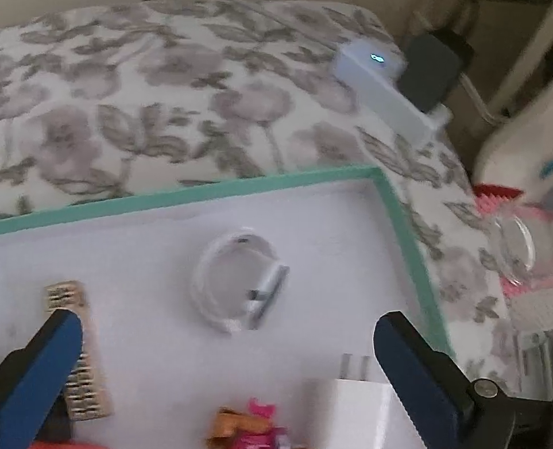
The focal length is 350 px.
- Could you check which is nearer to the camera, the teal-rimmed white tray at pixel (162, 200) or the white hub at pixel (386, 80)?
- The teal-rimmed white tray.
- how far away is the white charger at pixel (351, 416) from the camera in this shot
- About 0.164m.
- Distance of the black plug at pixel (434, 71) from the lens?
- About 0.242m.
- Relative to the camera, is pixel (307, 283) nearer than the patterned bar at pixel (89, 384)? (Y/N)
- N.
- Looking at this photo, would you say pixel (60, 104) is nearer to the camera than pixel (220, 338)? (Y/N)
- N.
